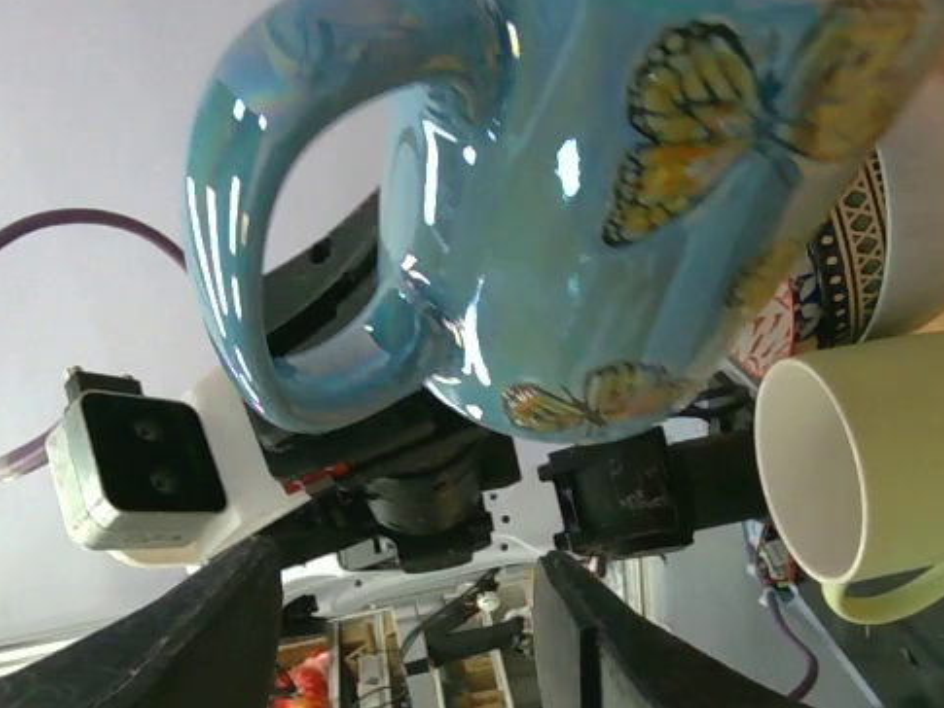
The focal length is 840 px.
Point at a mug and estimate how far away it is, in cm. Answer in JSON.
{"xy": [637, 129], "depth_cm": 11.6}
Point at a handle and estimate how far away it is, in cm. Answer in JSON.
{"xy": [333, 49], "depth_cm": 10.3}
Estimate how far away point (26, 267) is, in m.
0.753
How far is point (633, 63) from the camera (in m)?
0.108
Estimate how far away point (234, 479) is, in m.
0.259
